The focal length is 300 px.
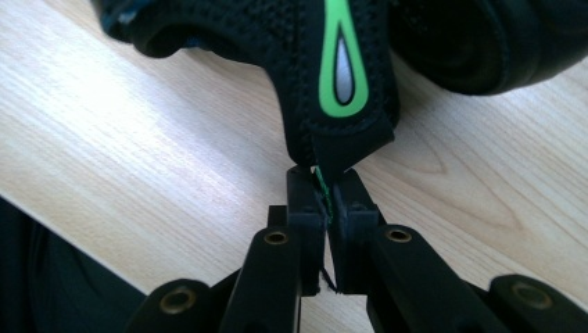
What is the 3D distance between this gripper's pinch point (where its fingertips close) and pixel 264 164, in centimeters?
2.6

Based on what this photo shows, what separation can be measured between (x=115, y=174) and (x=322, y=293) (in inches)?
4.05

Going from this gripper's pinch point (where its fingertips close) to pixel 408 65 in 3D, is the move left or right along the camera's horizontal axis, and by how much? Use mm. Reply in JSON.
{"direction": "right", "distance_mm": 37}

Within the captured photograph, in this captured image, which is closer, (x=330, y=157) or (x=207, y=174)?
(x=330, y=157)

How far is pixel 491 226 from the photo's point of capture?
0.409ft

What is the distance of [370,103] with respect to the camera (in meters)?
0.068

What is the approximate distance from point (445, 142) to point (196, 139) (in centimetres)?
10.3

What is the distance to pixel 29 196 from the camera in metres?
0.131

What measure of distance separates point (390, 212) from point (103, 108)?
0.128m

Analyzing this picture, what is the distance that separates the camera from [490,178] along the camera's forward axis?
123 millimetres

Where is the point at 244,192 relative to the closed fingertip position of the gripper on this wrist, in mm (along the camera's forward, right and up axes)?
(15, -29, -4)

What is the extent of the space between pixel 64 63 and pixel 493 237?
0.194 meters

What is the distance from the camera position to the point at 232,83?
123 mm

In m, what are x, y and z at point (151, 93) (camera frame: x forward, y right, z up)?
(0.125, -0.059, 0.030)

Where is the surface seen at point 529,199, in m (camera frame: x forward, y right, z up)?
(0.123, 0.097, -0.014)

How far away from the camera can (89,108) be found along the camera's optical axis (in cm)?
12.6

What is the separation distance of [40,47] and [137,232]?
0.286 feet

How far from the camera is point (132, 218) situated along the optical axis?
0.131m

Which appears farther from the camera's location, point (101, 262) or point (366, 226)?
point (101, 262)

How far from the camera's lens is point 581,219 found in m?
0.123

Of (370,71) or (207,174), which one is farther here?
(207,174)

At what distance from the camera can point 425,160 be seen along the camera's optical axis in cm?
12.3

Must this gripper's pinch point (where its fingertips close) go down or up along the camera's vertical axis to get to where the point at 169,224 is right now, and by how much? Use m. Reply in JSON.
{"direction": "down", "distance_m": 0.019}

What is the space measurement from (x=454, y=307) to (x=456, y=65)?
62 mm

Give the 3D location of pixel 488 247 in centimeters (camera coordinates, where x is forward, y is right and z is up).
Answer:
(12.6, 8.2, -3.4)
